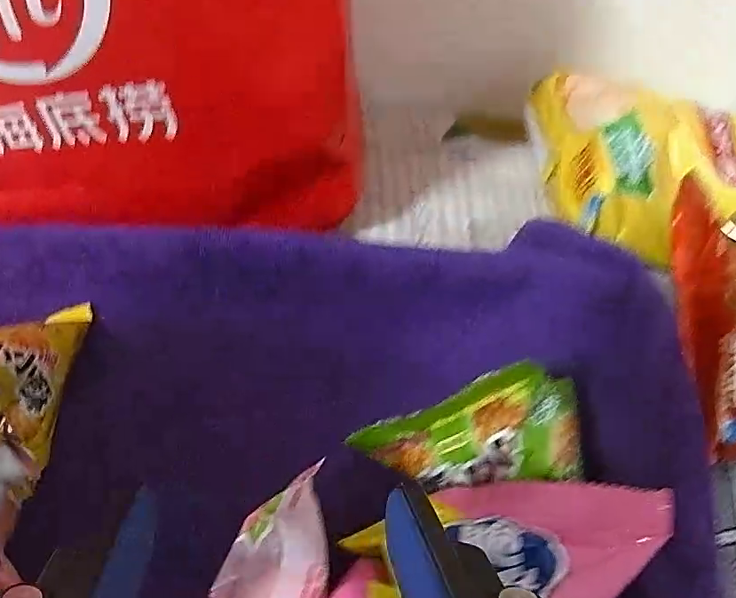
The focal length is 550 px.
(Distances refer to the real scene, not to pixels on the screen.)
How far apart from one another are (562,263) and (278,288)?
11.7 centimetres

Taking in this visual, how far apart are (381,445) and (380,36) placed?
0.230 metres

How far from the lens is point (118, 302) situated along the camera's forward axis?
9.01 inches

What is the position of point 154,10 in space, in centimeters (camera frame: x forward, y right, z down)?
(15.1, -6.4, -9.6)

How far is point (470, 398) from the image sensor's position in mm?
157

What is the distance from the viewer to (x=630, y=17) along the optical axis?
0.271 meters

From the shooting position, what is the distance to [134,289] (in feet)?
0.746

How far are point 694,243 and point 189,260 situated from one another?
0.721ft

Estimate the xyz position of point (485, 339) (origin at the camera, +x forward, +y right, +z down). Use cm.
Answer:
(21.9, 4.8, 1.6)

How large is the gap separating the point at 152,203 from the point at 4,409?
0.366ft

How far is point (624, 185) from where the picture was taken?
23.0cm

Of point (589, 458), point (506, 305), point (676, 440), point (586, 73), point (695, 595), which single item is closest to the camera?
point (695, 595)

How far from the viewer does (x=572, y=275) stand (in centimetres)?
21.1

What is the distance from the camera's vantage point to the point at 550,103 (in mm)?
270

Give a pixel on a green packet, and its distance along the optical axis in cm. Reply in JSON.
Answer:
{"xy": [481, 426], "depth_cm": 15.7}

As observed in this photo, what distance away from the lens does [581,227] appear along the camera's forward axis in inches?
9.27

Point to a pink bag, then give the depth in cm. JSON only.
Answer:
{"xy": [552, 559], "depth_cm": 12.4}

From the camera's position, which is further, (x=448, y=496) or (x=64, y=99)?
(x=64, y=99)

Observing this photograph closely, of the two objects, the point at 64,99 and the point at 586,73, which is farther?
the point at 586,73

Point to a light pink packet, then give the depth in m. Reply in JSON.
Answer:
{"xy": [273, 577], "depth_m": 0.141}
